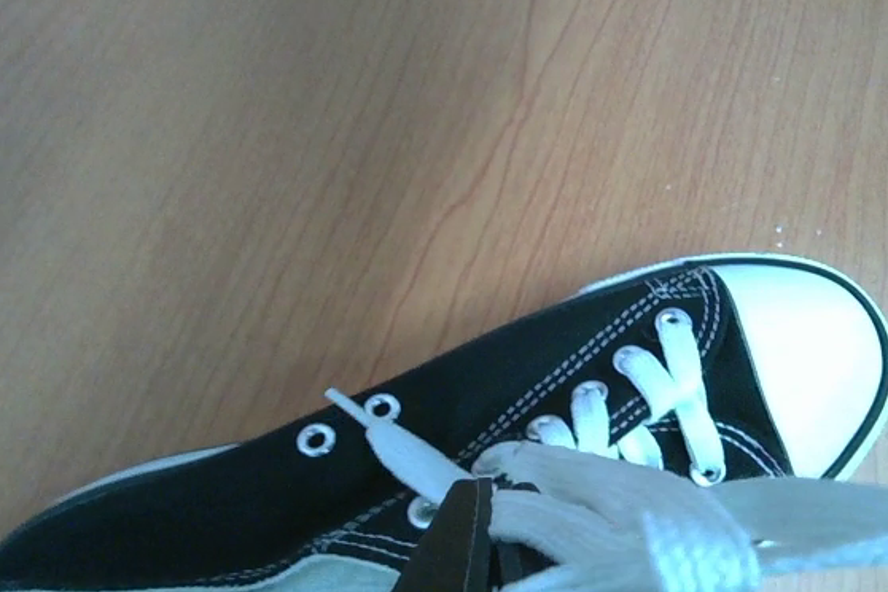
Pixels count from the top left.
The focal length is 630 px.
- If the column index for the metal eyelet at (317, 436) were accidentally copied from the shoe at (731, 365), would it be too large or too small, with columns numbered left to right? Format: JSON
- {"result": "too large"}
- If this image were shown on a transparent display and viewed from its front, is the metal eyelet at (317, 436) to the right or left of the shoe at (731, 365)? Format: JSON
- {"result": "left"}
